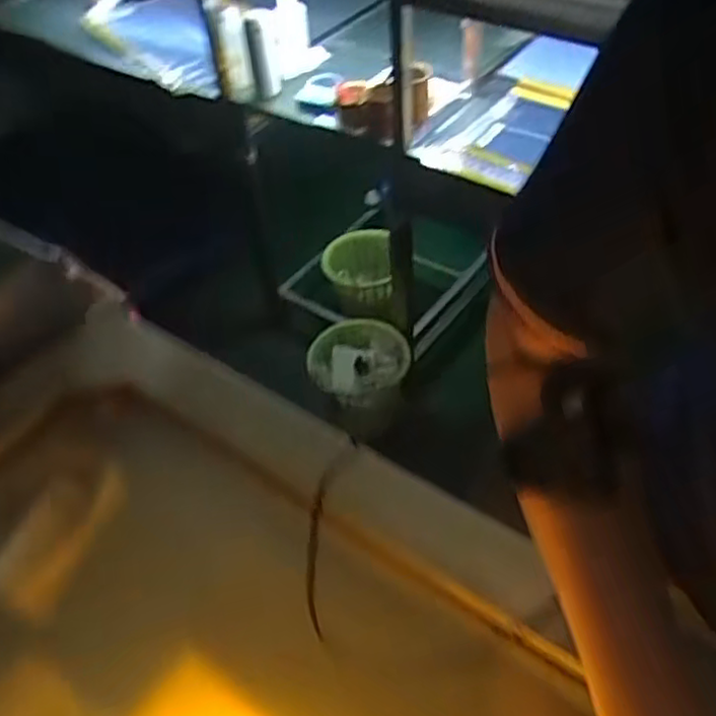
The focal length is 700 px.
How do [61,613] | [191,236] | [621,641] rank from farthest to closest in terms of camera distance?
[191,236]
[61,613]
[621,641]

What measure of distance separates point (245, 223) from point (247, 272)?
0.173 meters

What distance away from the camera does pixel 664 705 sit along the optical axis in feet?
1.323

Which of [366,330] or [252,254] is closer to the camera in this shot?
[366,330]

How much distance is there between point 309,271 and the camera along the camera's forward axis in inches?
83.24

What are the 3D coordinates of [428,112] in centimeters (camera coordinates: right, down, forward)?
(15.3, -53.3, 151.2)

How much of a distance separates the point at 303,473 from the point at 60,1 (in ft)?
6.955

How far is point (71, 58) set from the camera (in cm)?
172.1

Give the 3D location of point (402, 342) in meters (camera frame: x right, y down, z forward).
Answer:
(0.110, -0.039, 1.735)

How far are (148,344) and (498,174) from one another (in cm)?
81.1

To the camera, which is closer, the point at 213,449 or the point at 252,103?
the point at 213,449

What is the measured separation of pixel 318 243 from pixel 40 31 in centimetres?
119.3

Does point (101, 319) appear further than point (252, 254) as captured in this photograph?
No

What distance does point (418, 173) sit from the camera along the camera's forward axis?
145.2 centimetres

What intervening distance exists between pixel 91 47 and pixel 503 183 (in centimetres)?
113.1

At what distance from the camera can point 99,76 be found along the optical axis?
5.612 ft

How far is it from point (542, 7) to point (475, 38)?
0.280 meters

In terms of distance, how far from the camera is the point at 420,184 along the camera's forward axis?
147.6 centimetres

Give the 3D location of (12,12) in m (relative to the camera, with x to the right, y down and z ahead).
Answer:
(-1.066, -1.066, 2.154)

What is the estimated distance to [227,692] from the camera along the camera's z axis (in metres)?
0.678

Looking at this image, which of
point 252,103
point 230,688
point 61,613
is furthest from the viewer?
point 252,103

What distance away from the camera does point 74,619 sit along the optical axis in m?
0.758

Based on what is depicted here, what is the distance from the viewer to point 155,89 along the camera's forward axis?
1.681 meters
